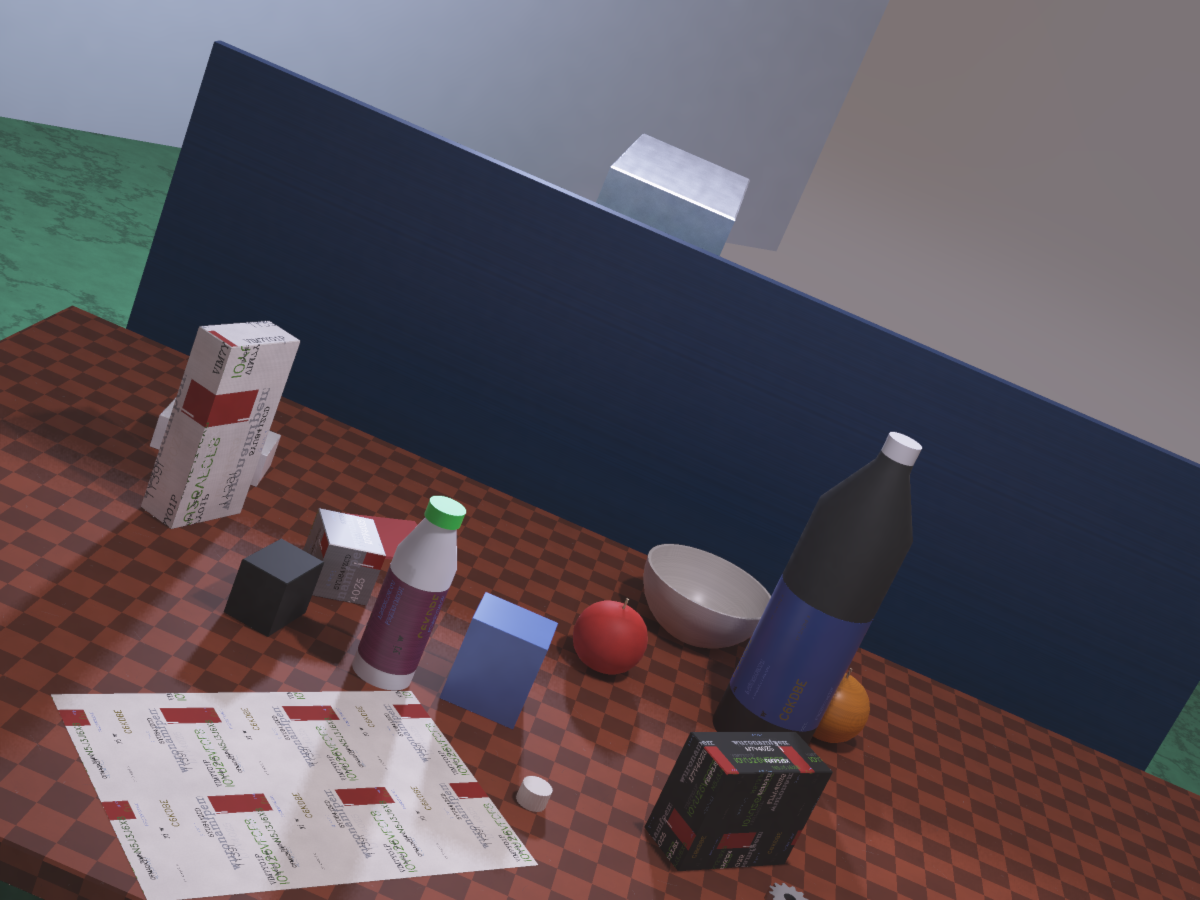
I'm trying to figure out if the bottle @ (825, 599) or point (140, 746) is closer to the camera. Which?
Point (140, 746).
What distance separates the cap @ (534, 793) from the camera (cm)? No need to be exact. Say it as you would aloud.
One hundred twenty-two centimetres.
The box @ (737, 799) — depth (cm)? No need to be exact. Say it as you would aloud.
One hundred twenty-two centimetres.
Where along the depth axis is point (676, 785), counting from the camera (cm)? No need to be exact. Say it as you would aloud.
One hundred twenty-four centimetres.
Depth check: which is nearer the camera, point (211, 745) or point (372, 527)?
Point (211, 745).
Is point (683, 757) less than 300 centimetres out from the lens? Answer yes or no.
Yes.
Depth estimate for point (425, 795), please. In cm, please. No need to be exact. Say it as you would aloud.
One hundred nineteen centimetres.
